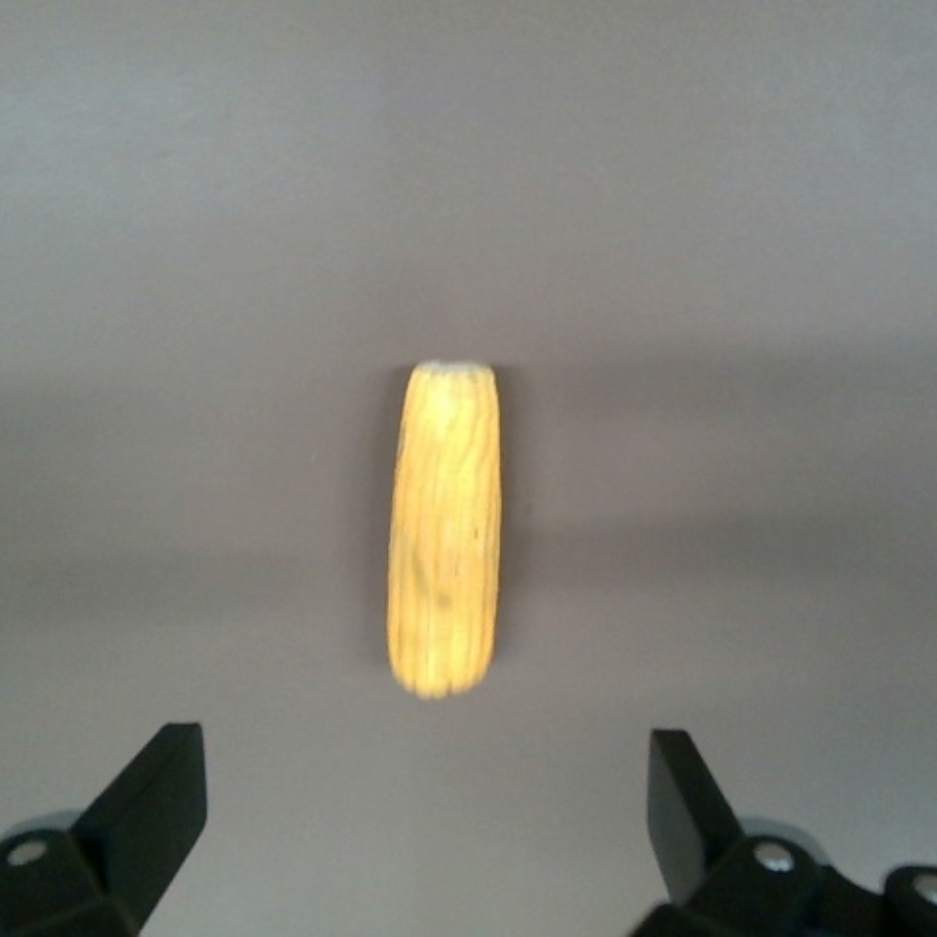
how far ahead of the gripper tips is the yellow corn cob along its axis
0.160 metres

